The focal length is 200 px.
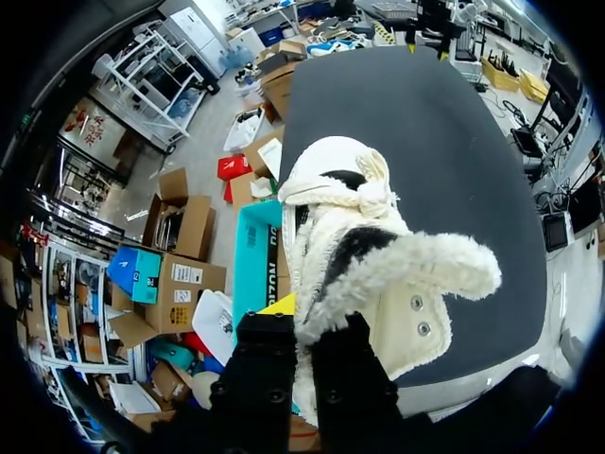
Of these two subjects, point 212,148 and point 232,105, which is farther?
point 232,105

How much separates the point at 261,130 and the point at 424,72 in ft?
4.178

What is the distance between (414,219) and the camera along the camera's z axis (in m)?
0.363

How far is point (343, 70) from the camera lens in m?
0.600

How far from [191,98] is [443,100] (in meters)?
3.393

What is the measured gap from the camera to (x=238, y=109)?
6.977ft

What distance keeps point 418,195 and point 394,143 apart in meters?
0.151

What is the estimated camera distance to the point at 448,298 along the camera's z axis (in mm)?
288

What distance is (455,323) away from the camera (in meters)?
0.266

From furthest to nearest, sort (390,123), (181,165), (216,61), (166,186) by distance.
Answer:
(216,61) → (181,165) → (166,186) → (390,123)

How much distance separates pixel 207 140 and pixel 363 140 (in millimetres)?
2297

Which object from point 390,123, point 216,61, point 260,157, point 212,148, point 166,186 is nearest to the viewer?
point 390,123

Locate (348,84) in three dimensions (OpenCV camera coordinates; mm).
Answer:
(152, -477, 560)

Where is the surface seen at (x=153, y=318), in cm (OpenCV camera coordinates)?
(-89.8, 57.0, 83.6)

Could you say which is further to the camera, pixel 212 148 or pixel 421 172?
pixel 212 148

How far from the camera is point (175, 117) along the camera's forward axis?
7.428 feet

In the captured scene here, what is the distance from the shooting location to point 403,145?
42.2 centimetres

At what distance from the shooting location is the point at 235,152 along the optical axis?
1464 mm

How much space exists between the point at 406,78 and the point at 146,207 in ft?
10.444

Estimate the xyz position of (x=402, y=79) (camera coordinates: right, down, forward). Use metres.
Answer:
(0.332, -0.485, 0.490)

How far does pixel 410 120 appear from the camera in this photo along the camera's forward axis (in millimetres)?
434

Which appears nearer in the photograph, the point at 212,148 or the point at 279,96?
the point at 279,96

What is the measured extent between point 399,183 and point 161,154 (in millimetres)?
3589
